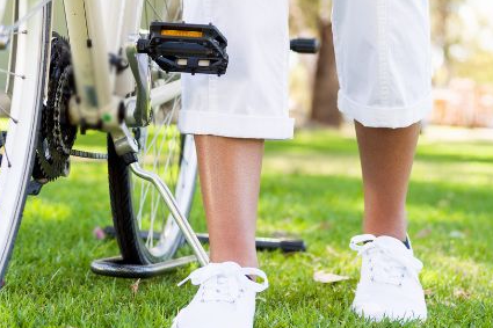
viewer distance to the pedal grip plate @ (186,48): 1.92 meters
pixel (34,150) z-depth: 1.92 meters
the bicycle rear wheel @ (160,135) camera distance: 2.49 meters
